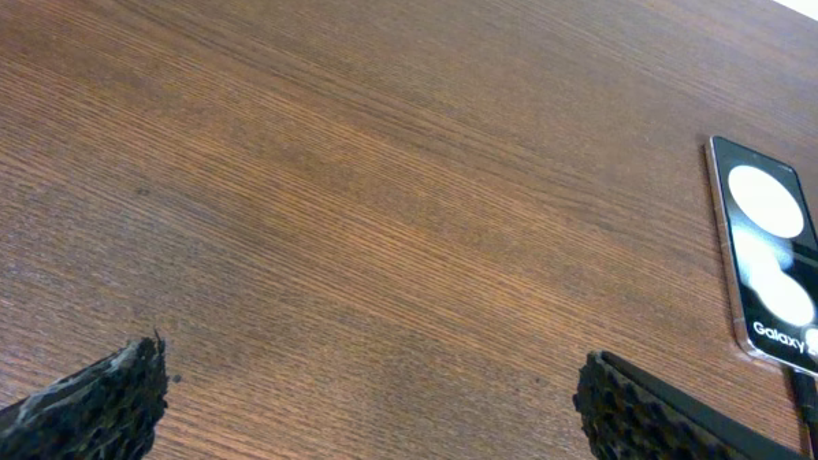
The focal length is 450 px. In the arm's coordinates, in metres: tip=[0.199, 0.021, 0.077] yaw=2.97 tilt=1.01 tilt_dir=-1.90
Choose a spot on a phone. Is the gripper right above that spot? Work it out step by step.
Phone: at (768, 263)
Going straight down, the gripper lands at: (319, 418)
Gap right in the picture ≈ 0.269 m
Gap up in the picture ≈ 0.096 m
Picture right, in the arm's axes = (cos(yaw), sin(yaw)) = (cos(2.97), sin(2.97)) = (-0.985, 0.171)
Picture up, in the arm's axes = (-sin(yaw), cos(yaw)) = (-0.171, -0.985)
Move = gap right × picture right + gap up × picture up = 0.269 × (-0.985, 0.171) + 0.096 × (-0.171, -0.985) = (-0.281, -0.049) m
New position = tip + move = (0.199, 0.021) + (-0.281, -0.049) = (-0.082, -0.028) m
Distance to move = √((-0.281)² + (-0.049)²) = 0.285 m
Lined up (within 0.02 m)? 0.285 ≥ 0.02, so no
